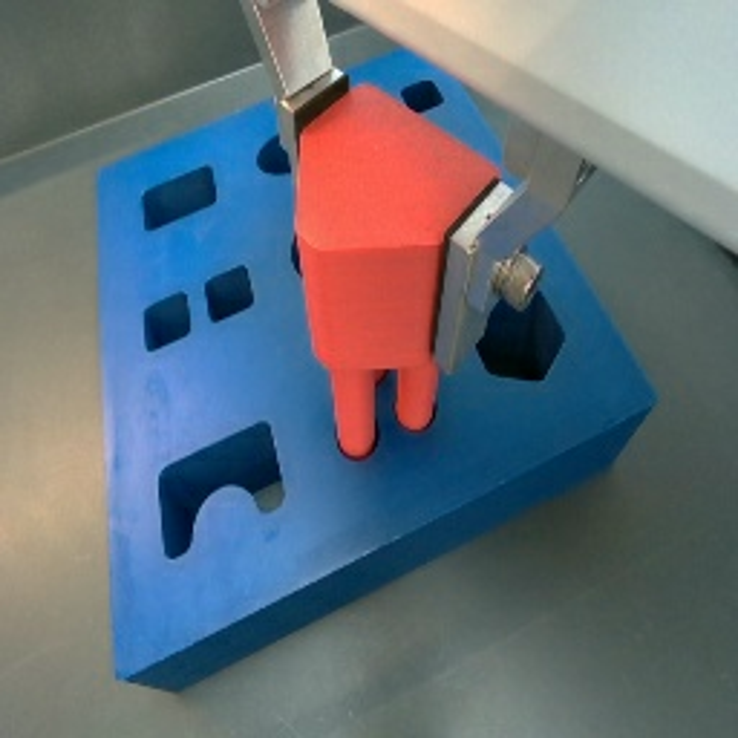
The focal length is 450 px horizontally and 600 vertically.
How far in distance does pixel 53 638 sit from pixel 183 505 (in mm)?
83

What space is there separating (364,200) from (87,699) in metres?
0.209

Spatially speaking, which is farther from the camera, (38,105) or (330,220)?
(38,105)

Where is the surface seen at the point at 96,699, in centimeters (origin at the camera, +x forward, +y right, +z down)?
(20.1, -12.0, 11.2)

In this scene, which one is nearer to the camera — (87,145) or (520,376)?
(520,376)

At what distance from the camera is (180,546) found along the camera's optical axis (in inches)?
7.54

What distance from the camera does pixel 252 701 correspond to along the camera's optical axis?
0.642 feet

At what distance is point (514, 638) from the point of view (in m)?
0.197

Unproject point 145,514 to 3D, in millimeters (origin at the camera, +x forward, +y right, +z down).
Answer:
(182, -88, 45)

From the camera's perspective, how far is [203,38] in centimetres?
37.5

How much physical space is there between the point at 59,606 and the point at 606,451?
0.876 ft

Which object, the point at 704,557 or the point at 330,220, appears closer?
the point at 330,220

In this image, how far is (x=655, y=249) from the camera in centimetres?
27.7

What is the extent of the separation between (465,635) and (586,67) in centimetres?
18.3

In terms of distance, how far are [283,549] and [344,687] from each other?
6.2 cm

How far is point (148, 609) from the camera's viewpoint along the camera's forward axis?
0.167 m

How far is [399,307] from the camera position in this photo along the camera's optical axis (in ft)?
0.400

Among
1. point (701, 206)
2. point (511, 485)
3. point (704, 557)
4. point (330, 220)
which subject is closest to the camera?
point (701, 206)

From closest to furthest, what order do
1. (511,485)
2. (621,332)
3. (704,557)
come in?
(511,485), (704,557), (621,332)

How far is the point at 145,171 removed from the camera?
0.271 metres

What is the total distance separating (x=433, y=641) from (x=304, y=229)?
6.05 inches

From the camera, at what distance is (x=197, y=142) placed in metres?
0.278

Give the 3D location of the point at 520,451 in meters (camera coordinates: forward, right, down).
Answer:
(0.181, 0.064, 0.025)
